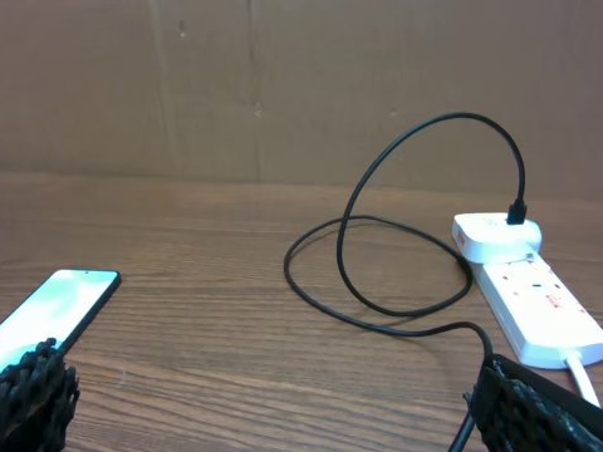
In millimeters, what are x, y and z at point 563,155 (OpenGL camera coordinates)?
(346, 94, -554)

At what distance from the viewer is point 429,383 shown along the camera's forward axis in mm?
303

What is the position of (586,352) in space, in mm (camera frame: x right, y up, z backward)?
(207, -92, -306)

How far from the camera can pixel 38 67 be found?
623 mm

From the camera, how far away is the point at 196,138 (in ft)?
2.063

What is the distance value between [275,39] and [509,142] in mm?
341

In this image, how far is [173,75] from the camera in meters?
0.589

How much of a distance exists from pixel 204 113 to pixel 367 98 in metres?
0.242

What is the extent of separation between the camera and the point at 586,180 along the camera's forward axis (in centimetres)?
56.4

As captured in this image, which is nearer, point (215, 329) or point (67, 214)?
point (215, 329)

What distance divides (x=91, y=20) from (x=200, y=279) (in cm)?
43.7

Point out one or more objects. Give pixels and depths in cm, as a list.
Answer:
- socket [535,295]: 34.9 cm
- brown cardboard wall [259,88]: 57.7 cm

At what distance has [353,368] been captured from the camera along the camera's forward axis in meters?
0.315

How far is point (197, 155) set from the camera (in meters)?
0.641

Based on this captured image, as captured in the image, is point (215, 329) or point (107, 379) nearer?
point (107, 379)

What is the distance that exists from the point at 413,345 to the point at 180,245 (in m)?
0.284

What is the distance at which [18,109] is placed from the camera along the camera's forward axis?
2.184 feet
